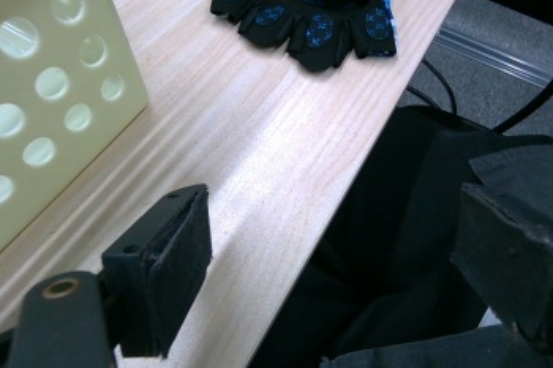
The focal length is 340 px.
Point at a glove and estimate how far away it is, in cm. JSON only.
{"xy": [331, 24], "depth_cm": 15.8}
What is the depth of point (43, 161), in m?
0.10
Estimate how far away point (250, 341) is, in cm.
10.1
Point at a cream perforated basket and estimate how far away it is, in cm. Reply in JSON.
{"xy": [59, 90], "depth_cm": 9.6}
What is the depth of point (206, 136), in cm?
13.3
